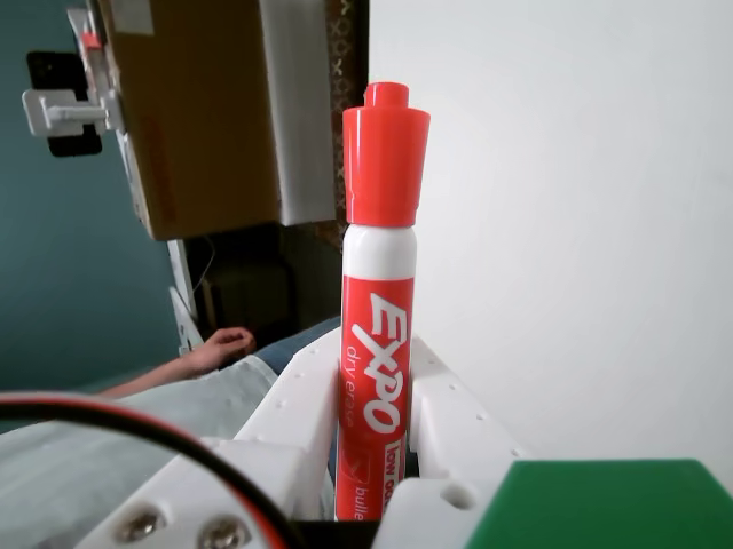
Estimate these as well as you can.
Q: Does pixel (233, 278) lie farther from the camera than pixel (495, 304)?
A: yes
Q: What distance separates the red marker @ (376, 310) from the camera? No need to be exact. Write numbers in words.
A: eleven centimetres
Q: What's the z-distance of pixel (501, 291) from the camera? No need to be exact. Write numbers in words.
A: thirty-four centimetres
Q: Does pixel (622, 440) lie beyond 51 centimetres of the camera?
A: no
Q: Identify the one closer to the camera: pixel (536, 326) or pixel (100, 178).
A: pixel (536, 326)
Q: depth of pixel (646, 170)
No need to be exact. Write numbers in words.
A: twenty-two centimetres
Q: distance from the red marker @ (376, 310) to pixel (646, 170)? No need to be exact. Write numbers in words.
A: twenty-one centimetres
